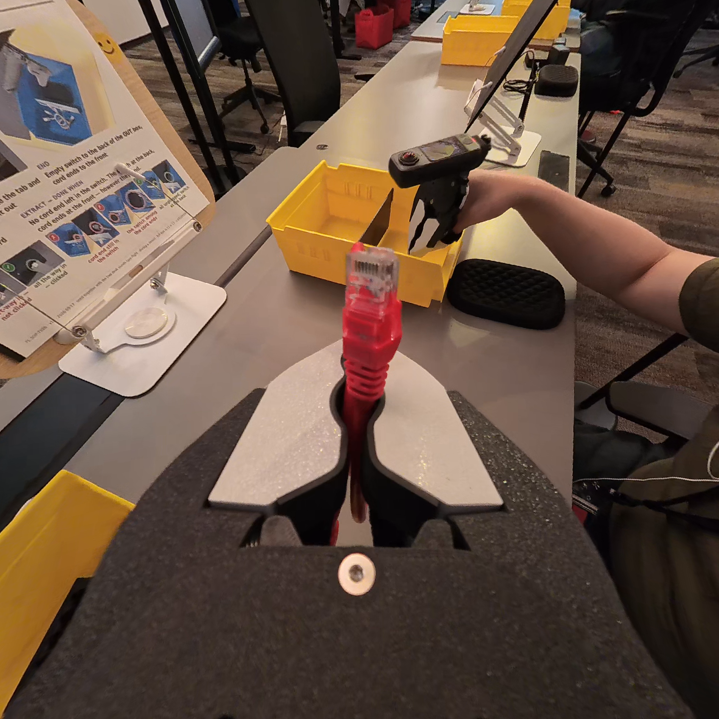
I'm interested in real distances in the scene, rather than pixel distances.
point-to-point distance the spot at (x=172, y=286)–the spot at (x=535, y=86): 144.8 centimeters
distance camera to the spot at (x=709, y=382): 123.2 centimeters
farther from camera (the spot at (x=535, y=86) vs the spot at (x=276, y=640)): The spot at (x=535, y=86)
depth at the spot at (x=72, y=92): 30.3 centimeters
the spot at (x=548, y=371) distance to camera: 44.1 centimeters
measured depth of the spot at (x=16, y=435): 39.6 centimeters
